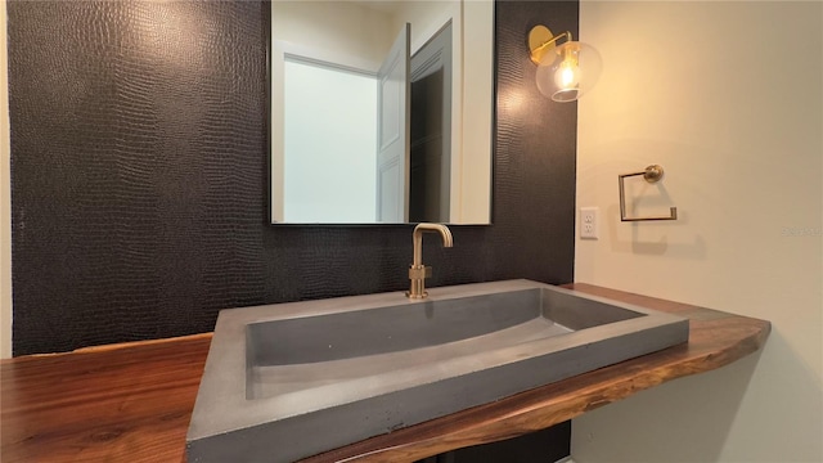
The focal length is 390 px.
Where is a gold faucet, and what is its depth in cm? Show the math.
Location: (417, 264)
Edge pixels: (412, 297), (434, 224)
Apparent size = sqrt((434 - 412)^2 + (297 - 224)^2) = 76 px
True size: about 21.2 cm
Depth = focal length * true size / apparent size = 390 * 21.2 / 76 = 108.8 cm
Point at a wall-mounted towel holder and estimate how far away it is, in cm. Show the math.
Location: (650, 178)
Edge pixels: (643, 170), (644, 219)
Apparent size = sqrt((644 - 643)^2 + (219 - 170)^2) = 49 px
True size: about 15.5 cm
Depth = focal length * true size / apparent size = 390 * 15.5 / 49 = 123.4 cm
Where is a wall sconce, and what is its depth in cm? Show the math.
Location: (563, 64)
Edge pixels: (530, 32), (588, 90)
Apparent size = sqrt((588 - 530)^2 + (90 - 32)^2) = 82 px
True size: about 27.7 cm
Depth = focal length * true size / apparent size = 390 * 27.7 / 82 = 131.7 cm
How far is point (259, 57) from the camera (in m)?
1.031
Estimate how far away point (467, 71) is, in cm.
130.9
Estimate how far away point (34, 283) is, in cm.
85.9
